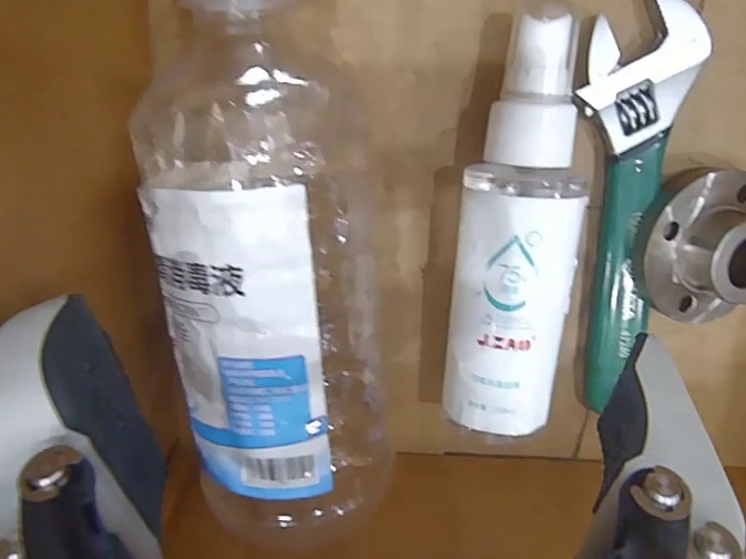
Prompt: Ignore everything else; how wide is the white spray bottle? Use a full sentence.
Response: Side to side, the width of the white spray bottle is about 3.9 cm.

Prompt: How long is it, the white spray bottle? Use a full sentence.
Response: The real-world length of the white spray bottle comes to approximately 14.6 cm.

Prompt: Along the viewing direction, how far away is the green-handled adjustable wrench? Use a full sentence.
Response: The distance from the camera to the green-handled adjustable wrench comes out to 17.1 cm.

